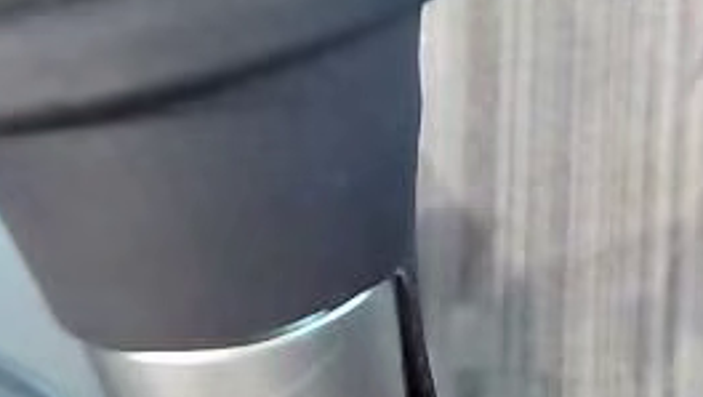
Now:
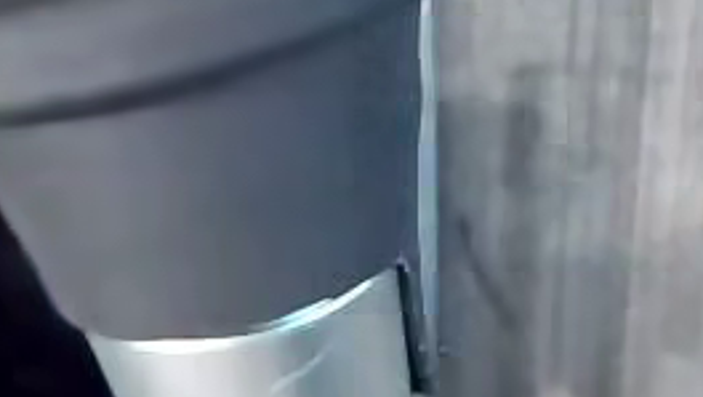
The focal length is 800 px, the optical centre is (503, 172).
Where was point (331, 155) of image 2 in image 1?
on the gripper
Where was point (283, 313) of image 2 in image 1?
on the gripper
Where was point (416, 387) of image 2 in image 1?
on the gripper
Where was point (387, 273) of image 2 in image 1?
on the gripper
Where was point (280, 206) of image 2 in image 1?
on the gripper
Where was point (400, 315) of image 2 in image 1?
on the gripper
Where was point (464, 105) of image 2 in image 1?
out of view
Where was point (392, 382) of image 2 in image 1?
on the gripper
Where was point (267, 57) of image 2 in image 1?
on the gripper
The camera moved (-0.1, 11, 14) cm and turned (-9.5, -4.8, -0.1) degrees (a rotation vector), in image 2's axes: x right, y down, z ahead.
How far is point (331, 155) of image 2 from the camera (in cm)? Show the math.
Same point in image 1: it moves with the camera, so can't triangulate
Estimated depth ≈ 4.9 cm
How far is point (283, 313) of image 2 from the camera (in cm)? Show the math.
Same point in image 1: it moves with the camera, so can't triangulate
Estimated depth ≈ 5.0 cm
